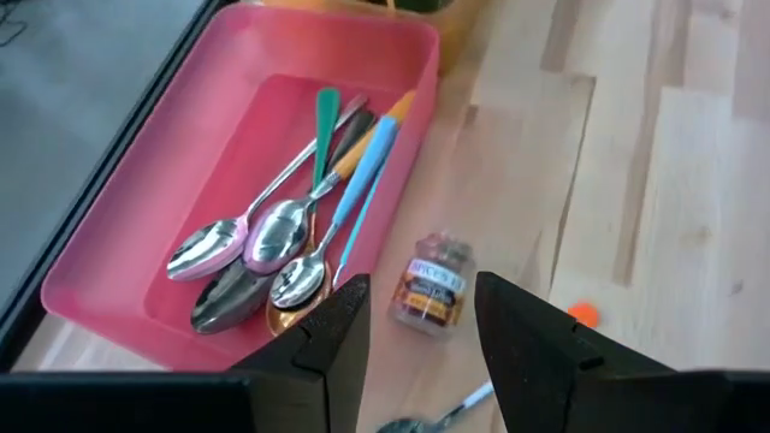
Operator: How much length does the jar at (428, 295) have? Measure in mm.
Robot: 56 mm
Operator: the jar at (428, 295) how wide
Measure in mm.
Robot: 37 mm
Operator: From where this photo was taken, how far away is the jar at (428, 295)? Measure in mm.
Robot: 216 mm
